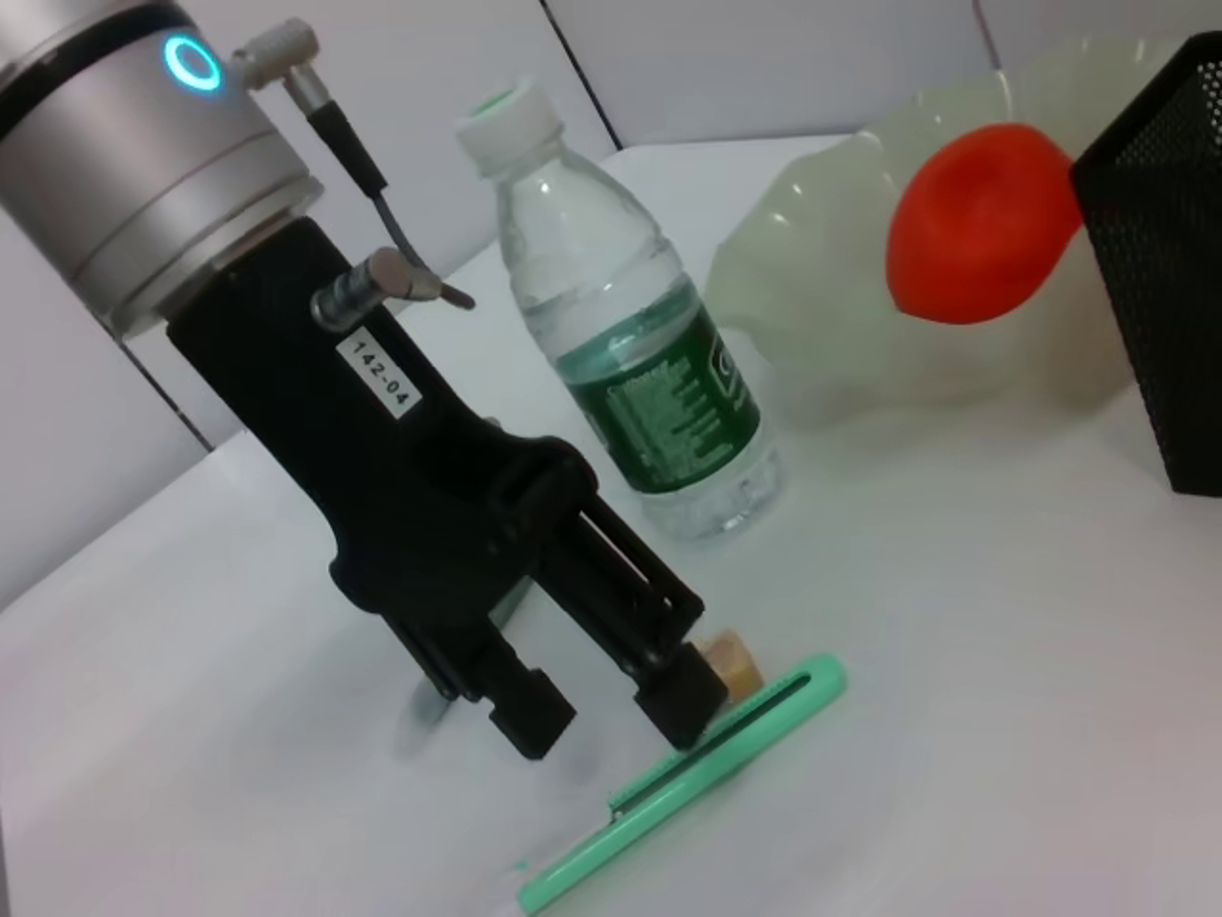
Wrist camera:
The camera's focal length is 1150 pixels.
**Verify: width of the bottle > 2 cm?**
yes

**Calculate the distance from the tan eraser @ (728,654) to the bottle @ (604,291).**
12.9 cm

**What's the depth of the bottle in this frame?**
39.5 cm

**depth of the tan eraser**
36.8 cm

